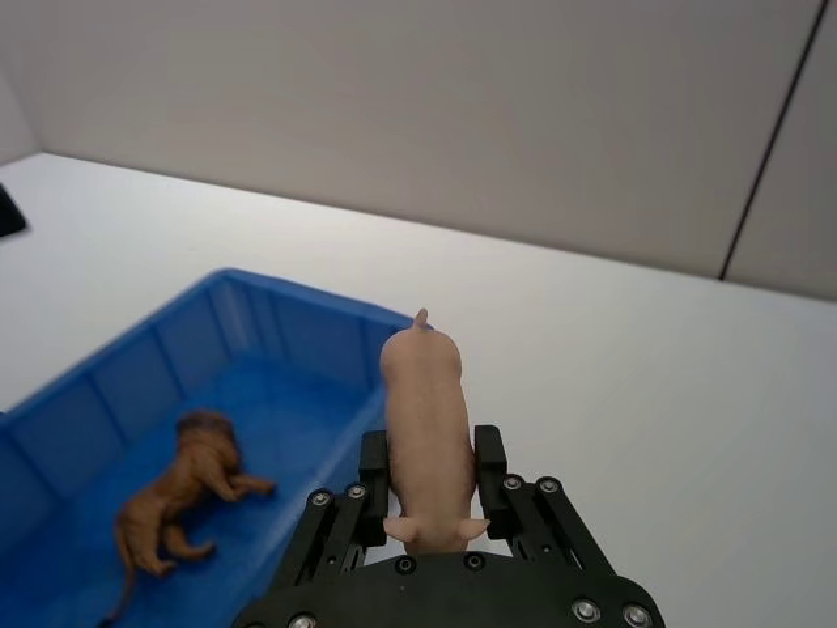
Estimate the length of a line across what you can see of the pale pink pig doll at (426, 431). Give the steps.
Physical size ≈ 2.5 cm
Edge pixels: (388, 437), (468, 426)
Apparent size = √((468 − 388)² + (437 − 426)²) = 81 px
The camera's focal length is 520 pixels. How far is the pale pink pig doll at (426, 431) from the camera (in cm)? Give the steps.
Distance from the camera = focal length × physical size ÷ apparent size = 520 × 2.5 ÷ 81 = 16.0 cm
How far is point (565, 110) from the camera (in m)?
0.440
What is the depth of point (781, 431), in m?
0.326
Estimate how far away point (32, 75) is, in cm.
69.3
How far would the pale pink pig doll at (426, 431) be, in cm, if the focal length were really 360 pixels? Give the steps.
Distance from the camera = focal length × physical size ÷ apparent size = 360 × 2.5 ÷ 81 = 11.1 cm
